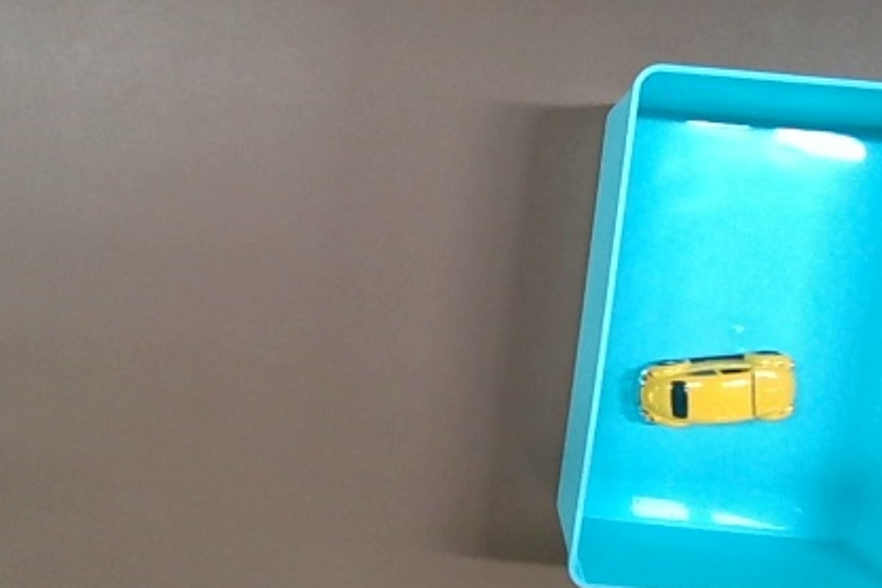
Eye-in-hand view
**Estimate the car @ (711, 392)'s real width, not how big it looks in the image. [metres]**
0.044 m

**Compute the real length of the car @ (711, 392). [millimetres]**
100 mm

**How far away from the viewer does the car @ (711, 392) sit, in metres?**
0.548 m

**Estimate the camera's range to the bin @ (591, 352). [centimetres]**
52.6 cm

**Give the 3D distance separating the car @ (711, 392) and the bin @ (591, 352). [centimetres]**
9.4 cm

